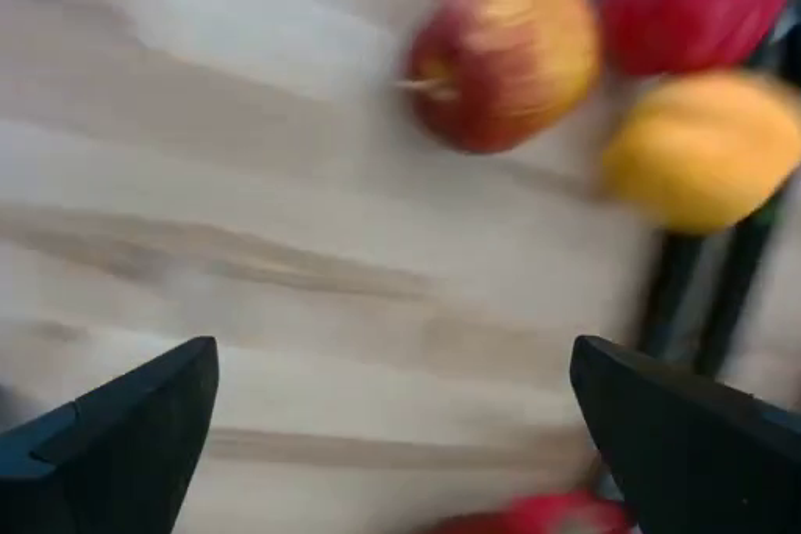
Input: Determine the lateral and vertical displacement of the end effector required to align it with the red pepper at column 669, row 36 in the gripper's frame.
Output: 14 cm to the right; 8 cm up
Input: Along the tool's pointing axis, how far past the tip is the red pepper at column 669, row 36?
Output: 18 cm
